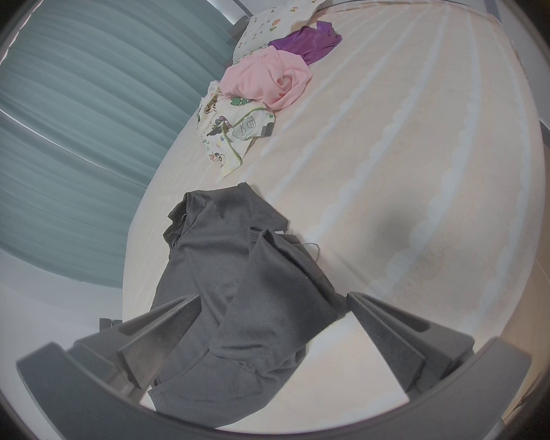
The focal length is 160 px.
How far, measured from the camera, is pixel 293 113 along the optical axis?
0.24 m

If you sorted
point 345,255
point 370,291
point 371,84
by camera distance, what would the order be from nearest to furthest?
point 370,291, point 345,255, point 371,84

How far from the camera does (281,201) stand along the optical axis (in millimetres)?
193

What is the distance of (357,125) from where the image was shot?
163mm

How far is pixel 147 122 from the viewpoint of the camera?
0.98 metres

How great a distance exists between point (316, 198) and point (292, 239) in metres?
0.05

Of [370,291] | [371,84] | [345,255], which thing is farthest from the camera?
[371,84]

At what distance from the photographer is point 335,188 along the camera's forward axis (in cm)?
15.8

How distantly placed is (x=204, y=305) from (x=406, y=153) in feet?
1.02

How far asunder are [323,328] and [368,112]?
0.776 ft

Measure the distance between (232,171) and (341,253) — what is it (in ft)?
0.77

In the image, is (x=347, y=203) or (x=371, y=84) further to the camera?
(x=371, y=84)

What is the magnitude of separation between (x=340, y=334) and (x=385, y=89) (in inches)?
11.32

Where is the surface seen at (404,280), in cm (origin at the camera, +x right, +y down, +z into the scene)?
(9.8, 4.6, 9.7)

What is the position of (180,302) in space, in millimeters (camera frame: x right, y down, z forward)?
(-51, 45, 73)

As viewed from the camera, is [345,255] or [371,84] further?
[371,84]

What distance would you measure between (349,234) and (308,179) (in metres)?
0.08

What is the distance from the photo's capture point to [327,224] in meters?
0.15

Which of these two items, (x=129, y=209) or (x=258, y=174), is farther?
(x=129, y=209)

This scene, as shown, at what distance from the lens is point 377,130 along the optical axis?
147mm

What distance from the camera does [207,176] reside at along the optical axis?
0.34 meters

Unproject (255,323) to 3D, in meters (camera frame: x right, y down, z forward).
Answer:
(-0.018, 0.100, 0.138)

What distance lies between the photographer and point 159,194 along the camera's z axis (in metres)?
0.61
